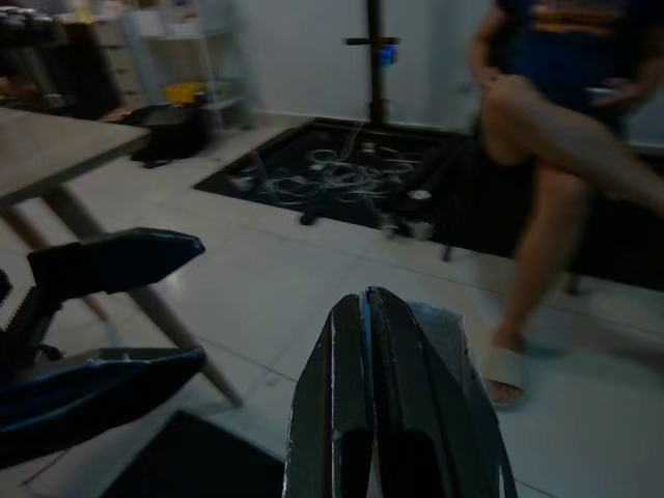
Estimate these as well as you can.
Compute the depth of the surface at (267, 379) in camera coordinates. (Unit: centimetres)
Roughly 108.2 cm.
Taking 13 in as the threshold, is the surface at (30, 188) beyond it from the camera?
yes
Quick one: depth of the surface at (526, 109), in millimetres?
Around 853 mm.
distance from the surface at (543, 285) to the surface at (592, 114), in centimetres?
44.0 cm
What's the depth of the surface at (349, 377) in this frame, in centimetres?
It's about 7.5 cm away.
